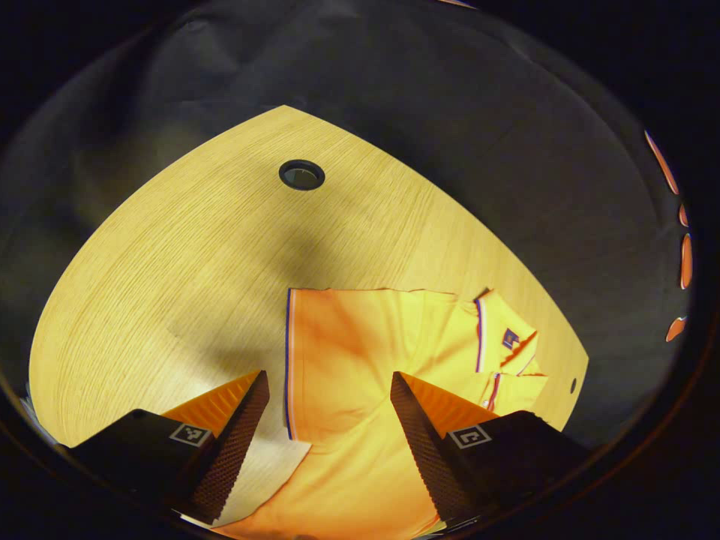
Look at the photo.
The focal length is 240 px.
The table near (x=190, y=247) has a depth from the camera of 18.3 cm.
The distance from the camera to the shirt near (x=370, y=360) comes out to 21.3 cm.
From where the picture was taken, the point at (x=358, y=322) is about 22.4 cm away.
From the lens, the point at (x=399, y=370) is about 22.1 cm away.
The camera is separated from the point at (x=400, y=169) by 34.4 cm.
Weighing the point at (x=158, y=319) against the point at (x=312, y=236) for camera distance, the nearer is the point at (x=158, y=319).
